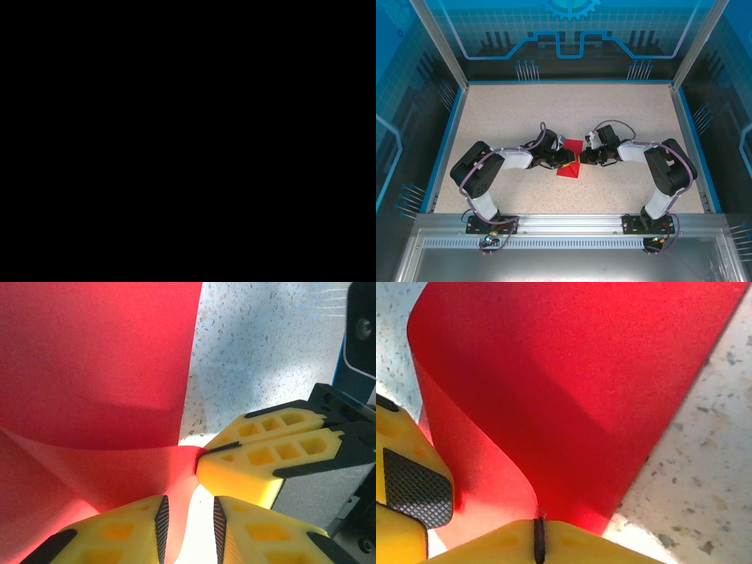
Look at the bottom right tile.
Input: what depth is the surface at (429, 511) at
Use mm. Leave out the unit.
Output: 110
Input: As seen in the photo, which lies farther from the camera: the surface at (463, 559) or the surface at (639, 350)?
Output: surface at (639, 350)
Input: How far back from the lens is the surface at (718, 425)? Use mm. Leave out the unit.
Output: 85
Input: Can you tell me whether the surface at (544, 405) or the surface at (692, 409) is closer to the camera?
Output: surface at (692, 409)
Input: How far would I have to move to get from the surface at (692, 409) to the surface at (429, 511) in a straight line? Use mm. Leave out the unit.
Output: 76
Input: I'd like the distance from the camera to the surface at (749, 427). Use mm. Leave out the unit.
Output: 81
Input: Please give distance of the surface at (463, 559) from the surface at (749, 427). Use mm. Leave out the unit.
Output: 62
